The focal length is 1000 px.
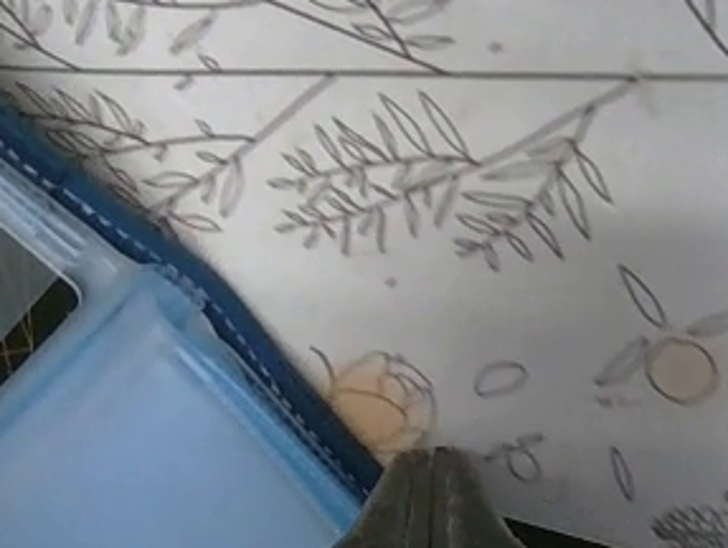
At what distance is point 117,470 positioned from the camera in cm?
16.1

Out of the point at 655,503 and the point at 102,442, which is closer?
the point at 655,503

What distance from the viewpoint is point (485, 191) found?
13.2 cm

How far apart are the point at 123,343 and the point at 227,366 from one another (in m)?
0.016

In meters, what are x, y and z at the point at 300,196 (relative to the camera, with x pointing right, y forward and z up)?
(-0.009, 0.144, 0.011)

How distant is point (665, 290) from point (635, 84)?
26 millimetres

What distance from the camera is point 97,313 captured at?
0.151m

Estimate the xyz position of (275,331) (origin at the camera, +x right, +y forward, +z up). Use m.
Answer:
(-0.013, 0.154, -0.009)

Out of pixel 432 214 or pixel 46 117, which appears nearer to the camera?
pixel 432 214

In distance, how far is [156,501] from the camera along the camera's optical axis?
16.1 cm

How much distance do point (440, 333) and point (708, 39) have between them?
5.4cm

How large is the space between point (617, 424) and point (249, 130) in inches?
2.60

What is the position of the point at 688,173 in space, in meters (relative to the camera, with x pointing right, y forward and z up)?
(0.040, 0.120, 0.012)

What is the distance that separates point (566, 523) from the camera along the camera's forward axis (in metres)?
0.144

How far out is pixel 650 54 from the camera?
4.63 inches

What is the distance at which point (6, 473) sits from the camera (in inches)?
6.70

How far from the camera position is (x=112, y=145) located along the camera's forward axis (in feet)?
0.506

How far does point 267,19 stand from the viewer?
137 mm

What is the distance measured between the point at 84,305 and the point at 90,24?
0.041 meters

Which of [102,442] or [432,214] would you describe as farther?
[102,442]

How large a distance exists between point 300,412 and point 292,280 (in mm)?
20
